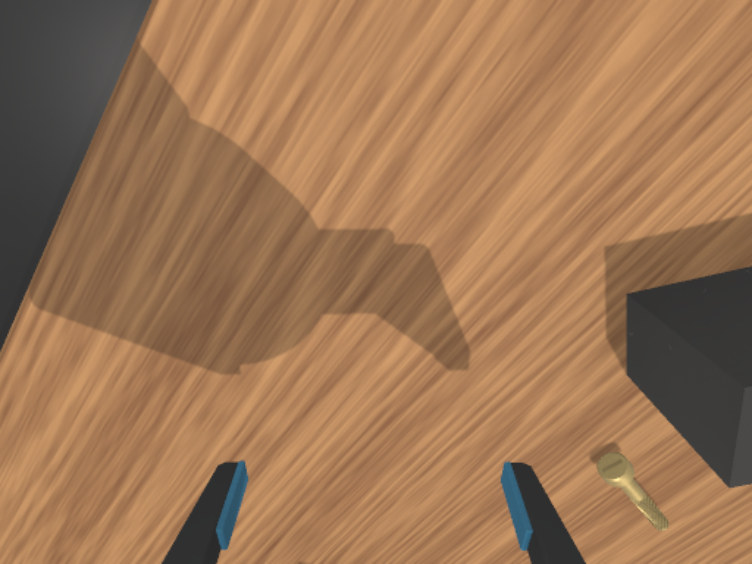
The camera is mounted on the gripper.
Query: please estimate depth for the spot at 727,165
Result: It's 115 mm away.
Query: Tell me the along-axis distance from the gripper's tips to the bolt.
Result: 23 mm more.
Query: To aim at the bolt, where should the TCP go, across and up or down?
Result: 88 mm to the right and 33 mm down to line up with the bolt.
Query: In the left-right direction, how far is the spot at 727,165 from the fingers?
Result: Should be 96 mm to the right.
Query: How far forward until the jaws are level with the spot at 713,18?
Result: About 42 mm, forward only.
